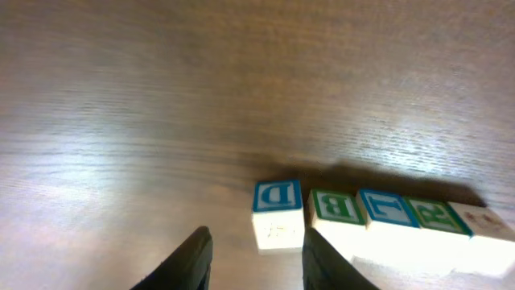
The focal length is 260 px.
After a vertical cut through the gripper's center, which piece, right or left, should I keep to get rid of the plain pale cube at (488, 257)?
left
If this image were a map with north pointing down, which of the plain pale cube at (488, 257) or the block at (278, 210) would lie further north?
the plain pale cube
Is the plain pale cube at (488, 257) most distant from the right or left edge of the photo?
left
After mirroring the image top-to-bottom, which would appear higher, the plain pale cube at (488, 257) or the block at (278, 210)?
the plain pale cube
